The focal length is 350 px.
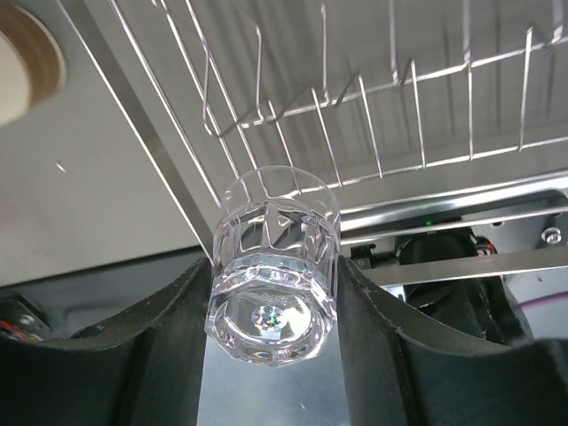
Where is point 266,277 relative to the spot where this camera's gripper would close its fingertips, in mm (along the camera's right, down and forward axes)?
(-2, 1, -27)

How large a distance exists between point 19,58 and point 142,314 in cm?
22.6

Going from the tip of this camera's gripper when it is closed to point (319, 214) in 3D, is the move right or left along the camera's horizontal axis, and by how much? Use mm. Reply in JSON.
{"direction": "right", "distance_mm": 19}

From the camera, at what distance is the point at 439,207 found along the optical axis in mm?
286

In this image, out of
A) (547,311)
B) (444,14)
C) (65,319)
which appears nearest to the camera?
(444,14)

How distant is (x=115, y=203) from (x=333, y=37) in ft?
0.820

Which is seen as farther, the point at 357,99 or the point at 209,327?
the point at 357,99

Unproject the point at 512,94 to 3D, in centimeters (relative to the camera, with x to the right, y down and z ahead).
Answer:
(15.1, -8.0, 22.8)

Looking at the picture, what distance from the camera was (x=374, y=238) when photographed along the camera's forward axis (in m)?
0.306

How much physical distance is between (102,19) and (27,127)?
0.131 meters

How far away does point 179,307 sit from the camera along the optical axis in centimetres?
9.3

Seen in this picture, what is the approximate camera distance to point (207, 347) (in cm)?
45.6

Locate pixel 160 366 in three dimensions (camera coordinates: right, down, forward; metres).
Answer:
(-0.028, 0.034, 0.079)

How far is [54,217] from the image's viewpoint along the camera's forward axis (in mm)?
364

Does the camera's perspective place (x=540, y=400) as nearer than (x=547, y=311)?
Yes

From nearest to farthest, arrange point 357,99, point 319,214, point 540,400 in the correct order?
point 540,400, point 319,214, point 357,99

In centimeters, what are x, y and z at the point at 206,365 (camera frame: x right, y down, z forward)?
(-10.9, 20.9, 48.4)

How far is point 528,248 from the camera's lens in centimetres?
29.2

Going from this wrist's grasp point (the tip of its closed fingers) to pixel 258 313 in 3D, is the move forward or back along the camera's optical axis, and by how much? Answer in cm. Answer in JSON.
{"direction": "back", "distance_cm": 2.4}

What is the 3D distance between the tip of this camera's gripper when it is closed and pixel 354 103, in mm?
150

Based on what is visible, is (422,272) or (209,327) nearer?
(209,327)

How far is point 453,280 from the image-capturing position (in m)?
0.217

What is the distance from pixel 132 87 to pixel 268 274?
217mm

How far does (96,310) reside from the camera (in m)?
0.447

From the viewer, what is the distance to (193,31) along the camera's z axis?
0.771ft

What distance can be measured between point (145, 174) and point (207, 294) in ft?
0.722

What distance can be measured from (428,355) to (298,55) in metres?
0.222
